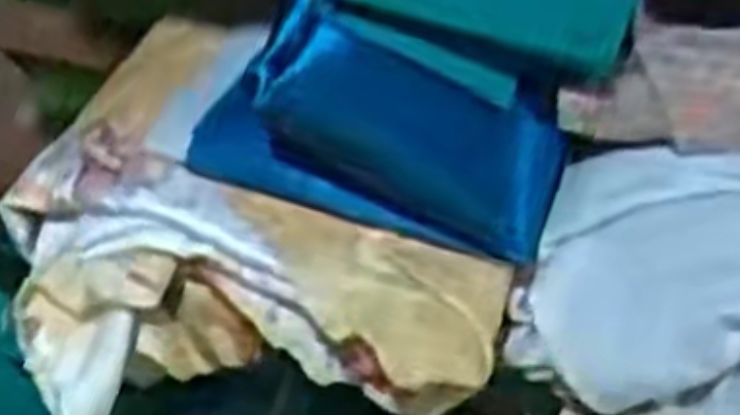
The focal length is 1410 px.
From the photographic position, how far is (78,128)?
697mm

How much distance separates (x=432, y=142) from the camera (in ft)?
2.154

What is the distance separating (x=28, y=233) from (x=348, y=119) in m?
0.168

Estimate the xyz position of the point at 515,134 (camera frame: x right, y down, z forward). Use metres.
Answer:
(0.066, -0.033, 0.653)

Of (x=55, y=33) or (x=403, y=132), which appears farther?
(x=55, y=33)

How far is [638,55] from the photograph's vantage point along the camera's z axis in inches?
24.44

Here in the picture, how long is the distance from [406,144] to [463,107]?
0.105 feet

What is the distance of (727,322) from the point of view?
58.0cm

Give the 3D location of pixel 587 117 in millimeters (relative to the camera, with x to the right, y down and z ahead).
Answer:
(97, -40, 641)

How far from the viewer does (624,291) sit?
0.620 meters

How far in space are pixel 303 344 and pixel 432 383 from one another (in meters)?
0.074

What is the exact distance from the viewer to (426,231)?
2.155ft

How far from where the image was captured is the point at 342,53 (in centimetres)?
62.8

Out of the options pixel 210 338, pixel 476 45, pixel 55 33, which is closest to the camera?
pixel 476 45

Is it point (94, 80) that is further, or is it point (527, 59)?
point (94, 80)

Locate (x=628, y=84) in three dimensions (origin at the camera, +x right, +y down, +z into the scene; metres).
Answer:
(0.112, -0.053, 0.624)

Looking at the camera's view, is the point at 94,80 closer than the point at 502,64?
No

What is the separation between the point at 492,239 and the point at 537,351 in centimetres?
6.1

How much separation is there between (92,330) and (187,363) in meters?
0.053

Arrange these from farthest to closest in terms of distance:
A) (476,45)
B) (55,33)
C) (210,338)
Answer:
(55,33) → (210,338) → (476,45)

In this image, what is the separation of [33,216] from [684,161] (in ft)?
1.003

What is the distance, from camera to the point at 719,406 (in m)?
0.614

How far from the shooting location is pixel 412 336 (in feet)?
2.038
